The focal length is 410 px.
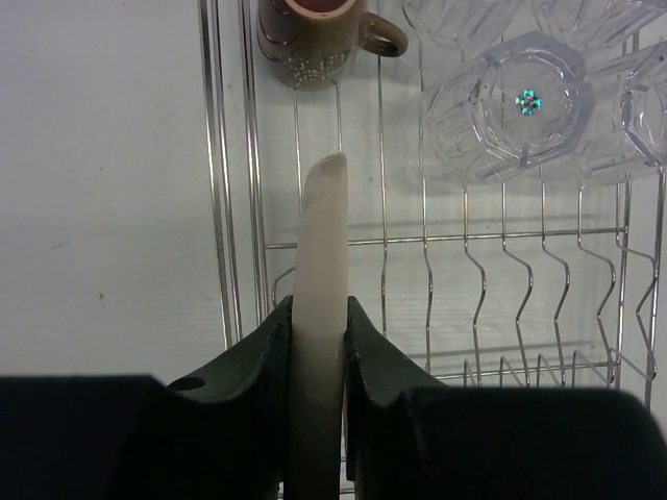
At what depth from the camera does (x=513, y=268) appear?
0.332m

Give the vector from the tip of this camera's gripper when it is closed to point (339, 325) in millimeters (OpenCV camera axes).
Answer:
(8, -4, -31)

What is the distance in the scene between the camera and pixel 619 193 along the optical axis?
1.101ft

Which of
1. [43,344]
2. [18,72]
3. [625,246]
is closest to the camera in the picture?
[18,72]

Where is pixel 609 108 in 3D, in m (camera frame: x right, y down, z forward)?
(0.143, -0.077, 0.213)

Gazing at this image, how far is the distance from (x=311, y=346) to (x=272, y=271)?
20.5cm

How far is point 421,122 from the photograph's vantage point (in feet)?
1.016

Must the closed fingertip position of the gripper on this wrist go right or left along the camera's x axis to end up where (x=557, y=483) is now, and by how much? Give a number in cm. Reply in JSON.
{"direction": "right", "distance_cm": 2.4}

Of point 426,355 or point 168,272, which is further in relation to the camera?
point 426,355

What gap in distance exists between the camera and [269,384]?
0.239 ft

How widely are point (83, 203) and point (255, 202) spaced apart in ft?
0.408

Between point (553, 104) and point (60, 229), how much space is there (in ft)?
1.092

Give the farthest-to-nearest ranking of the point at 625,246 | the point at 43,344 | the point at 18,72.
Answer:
the point at 625,246
the point at 43,344
the point at 18,72

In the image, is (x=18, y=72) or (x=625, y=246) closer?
(x=18, y=72)

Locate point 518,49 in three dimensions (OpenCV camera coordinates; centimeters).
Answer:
(9.2, -10.5, 20.6)

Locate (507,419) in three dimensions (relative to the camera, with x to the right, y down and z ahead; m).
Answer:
(0.013, 0.013, 0.032)

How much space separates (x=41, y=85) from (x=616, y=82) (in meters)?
0.365

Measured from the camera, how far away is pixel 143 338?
12.23 inches

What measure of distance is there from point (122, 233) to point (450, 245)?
0.251 m

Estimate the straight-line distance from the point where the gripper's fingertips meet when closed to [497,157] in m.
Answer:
0.129

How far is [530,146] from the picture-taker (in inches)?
8.15

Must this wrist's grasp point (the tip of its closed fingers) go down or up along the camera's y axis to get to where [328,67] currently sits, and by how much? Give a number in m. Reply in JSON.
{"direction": "up", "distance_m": 0.135}

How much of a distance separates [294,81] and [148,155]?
119mm

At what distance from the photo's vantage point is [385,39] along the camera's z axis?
249mm

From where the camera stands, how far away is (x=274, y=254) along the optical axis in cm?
31.2

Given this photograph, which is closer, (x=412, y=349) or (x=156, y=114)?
(x=156, y=114)

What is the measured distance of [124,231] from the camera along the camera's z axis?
0.981ft
